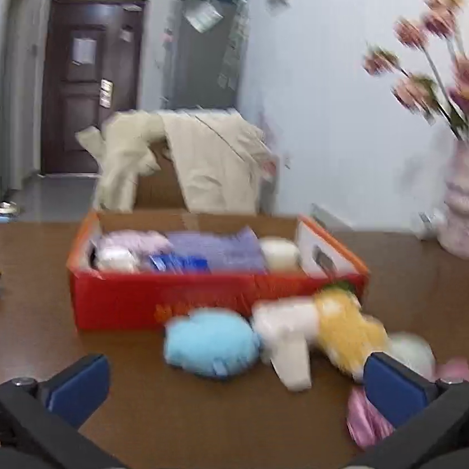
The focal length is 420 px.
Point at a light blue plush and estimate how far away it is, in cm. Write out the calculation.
Position in the image: (213, 344)
Edges: (165, 339), (259, 347)
Apparent size = sqrt((259 - 165)**2 + (347 - 339)**2) = 94 px
Actual size ~ 8.5 cm
Distance = focal length * actual size / apparent size = 420 * 8.5 / 94 = 38.0 cm
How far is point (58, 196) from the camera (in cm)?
360.7
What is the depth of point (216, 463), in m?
0.268
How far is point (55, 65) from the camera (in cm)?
396.7
